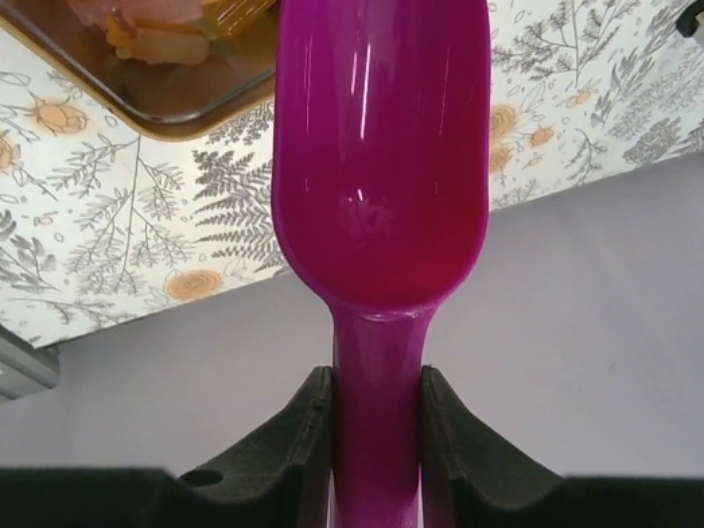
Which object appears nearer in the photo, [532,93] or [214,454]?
[214,454]

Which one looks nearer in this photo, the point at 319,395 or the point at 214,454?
the point at 214,454

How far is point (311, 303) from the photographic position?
0.463 metres

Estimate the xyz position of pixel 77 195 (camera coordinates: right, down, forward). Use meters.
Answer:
(-0.143, -0.035, 0.284)

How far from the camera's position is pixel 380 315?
0.410 feet

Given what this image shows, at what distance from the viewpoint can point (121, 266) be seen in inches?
13.79

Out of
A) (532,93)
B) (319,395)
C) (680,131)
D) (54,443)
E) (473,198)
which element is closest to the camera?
(319,395)

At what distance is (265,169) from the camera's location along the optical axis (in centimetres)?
31.6

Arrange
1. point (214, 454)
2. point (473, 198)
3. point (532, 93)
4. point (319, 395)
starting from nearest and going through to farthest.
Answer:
point (214, 454), point (319, 395), point (473, 198), point (532, 93)

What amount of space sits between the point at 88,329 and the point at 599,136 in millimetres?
424

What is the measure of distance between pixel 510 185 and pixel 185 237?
26.1cm

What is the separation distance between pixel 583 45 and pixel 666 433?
1.013ft

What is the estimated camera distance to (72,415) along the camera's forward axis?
42.9cm

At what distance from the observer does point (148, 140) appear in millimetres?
270

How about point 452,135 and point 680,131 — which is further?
point 680,131

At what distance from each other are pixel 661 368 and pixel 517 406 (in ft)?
0.438

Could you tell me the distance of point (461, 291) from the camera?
467 millimetres

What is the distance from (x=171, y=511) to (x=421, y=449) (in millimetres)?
74

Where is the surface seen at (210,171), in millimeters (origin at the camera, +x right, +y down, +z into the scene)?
(-79, -51, 303)

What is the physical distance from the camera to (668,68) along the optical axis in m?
0.367

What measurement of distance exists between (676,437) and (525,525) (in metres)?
0.459

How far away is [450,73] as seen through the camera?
5.06 inches

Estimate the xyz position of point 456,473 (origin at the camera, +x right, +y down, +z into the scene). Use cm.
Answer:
(1.3, 2.6, 6.4)
